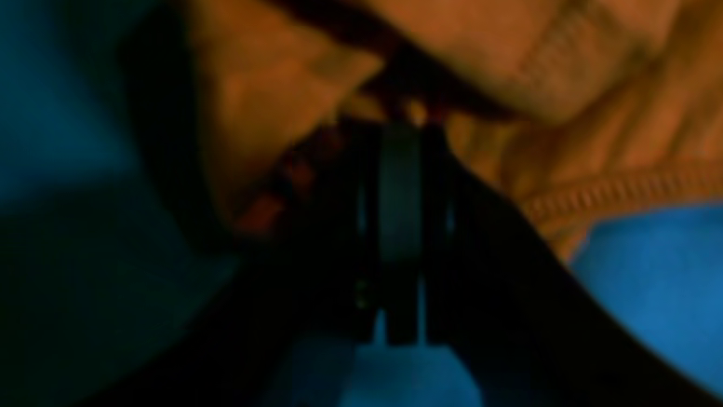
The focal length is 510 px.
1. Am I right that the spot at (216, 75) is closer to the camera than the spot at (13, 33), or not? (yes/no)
Yes.
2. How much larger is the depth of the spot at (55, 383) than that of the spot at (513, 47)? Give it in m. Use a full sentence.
Compared with the spot at (513, 47), the spot at (55, 383) is farther from the lens by 0.031 meters.
